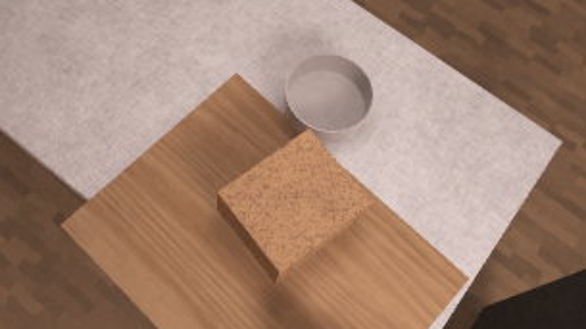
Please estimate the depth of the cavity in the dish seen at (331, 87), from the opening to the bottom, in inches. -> 1.8
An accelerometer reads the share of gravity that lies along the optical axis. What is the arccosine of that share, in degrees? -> 23
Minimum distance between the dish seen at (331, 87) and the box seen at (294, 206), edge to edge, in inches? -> 0.6
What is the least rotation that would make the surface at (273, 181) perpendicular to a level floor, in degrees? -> 90
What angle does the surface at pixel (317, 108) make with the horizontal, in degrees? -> 0
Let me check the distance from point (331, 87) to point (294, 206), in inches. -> 9.8
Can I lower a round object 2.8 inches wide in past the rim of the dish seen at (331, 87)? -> Yes.
